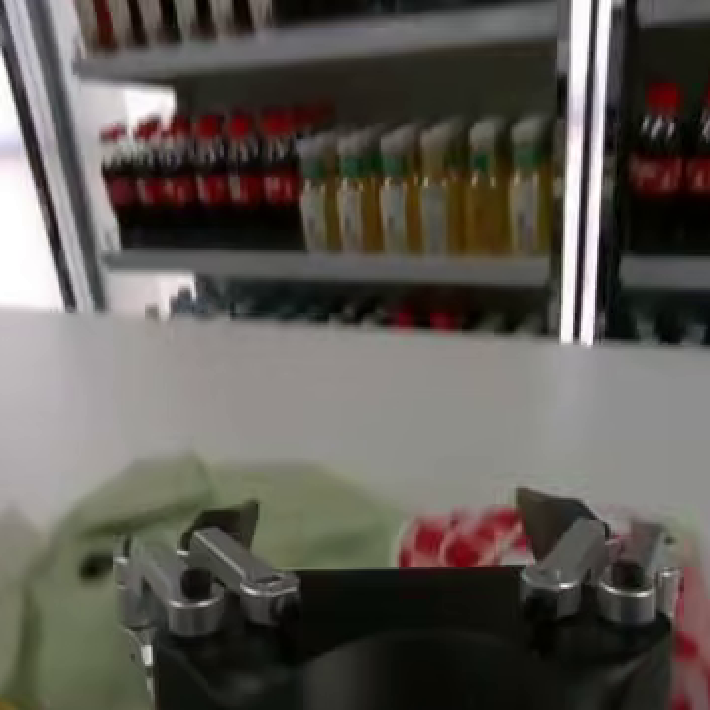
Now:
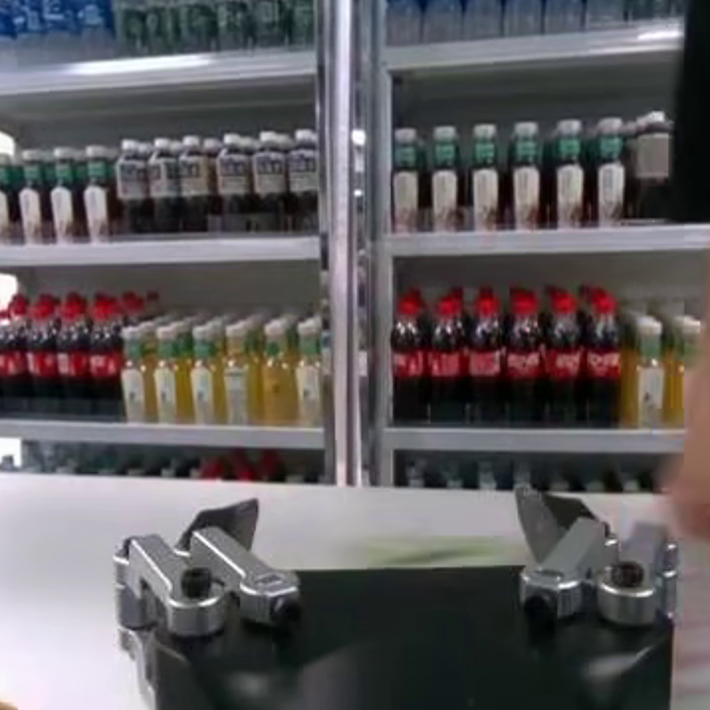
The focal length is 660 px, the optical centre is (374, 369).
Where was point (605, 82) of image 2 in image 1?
out of view
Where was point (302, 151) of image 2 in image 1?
out of view
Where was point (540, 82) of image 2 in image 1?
out of view
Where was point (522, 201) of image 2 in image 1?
out of view
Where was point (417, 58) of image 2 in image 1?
out of view
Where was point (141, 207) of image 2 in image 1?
out of view
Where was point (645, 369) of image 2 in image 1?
out of view
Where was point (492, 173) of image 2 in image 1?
out of view
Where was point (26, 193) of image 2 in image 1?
out of view
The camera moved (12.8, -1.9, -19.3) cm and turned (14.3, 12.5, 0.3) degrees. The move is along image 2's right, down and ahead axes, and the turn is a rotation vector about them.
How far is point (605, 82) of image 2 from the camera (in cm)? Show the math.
Match in image 1: out of view, so can't triangulate
Estimated depth ~ 130.4 cm
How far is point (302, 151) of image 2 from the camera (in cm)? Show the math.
Match in image 1: out of view, so can't triangulate
Estimated depth ~ 126.3 cm
